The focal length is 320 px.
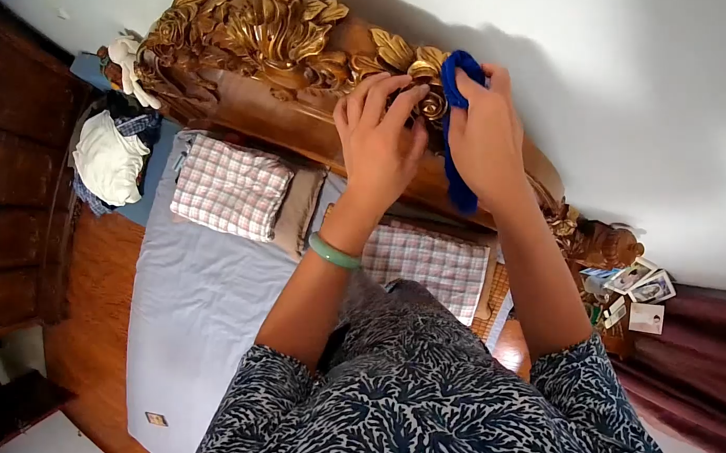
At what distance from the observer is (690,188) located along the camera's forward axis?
1.879 ft

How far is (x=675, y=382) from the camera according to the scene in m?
0.827

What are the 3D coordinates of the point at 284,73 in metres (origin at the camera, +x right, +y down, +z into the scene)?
(-0.107, -0.194, 0.374)

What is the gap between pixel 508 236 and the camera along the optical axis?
0.276 metres

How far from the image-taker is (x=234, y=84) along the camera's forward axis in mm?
1156

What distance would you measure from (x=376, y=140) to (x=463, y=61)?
125 millimetres

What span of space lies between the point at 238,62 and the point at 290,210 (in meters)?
0.822

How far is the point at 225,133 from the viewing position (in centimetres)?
136.9

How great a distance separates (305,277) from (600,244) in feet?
3.066

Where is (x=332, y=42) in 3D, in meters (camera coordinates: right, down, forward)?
(-0.040, -0.198, 0.309)

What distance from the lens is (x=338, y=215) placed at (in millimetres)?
341

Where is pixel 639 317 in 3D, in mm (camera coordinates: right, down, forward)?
(1299, 458, 1065)

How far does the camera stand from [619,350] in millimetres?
1154

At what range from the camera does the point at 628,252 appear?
0.706 meters

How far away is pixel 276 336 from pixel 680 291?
6.360ft

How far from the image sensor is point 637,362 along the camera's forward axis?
3.480ft
